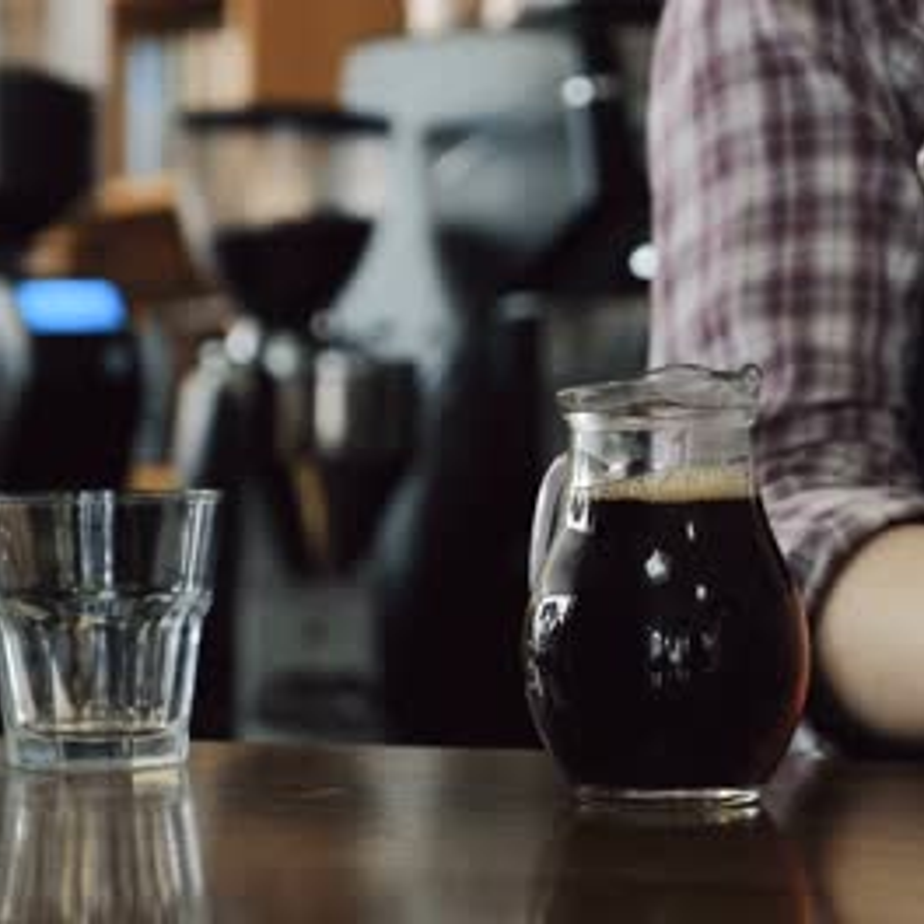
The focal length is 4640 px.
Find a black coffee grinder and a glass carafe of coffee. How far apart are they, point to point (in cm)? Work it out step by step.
Black coffee grinder: at (288, 407), depth ≈ 319.3 cm
Glass carafe of coffee: at (663, 600), depth ≈ 137.3 cm
Difference across the image ≈ 28.3 cm
Depth difference = 319.3 - 137.3 = 182.0 cm
Total distance = √(difference across the image² + depth difference²) = √(28.3² + 182.0²) = 184.2 cm
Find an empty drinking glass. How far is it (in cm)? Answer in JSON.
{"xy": [96, 621], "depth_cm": 150.5}
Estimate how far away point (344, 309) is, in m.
3.29
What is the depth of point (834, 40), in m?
1.86
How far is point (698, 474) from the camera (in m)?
1.39
